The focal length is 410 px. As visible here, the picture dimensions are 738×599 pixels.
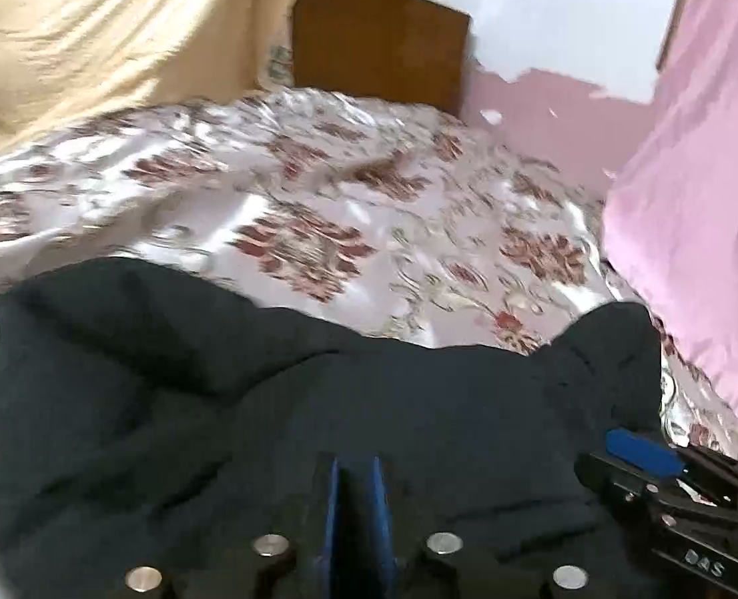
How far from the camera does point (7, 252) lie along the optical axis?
252mm

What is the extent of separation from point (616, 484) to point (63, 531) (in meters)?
0.258

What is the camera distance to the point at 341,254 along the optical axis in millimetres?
451

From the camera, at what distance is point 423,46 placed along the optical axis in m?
1.383

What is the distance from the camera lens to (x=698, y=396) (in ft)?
1.352

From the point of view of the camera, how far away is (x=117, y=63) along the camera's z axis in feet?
2.324

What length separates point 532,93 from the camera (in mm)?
1243

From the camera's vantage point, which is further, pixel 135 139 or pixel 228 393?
pixel 135 139

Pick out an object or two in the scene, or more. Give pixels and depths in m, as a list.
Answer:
- floral satin bedspread (294, 230): 0.459 m
- large black padded jacket (241, 403): 0.174 m

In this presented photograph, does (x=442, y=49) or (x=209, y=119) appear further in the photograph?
(x=442, y=49)

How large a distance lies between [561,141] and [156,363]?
1318 mm

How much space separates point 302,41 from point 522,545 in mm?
1503

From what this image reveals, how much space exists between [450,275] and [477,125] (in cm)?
130.2

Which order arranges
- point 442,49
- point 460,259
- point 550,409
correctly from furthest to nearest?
1. point 442,49
2. point 460,259
3. point 550,409

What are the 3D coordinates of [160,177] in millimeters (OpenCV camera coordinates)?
(-264, -166, 469)

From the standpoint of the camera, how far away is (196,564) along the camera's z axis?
0.382ft

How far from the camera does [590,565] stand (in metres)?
0.137

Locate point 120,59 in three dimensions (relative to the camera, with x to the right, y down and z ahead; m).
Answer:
(-0.558, -0.589, 0.711)
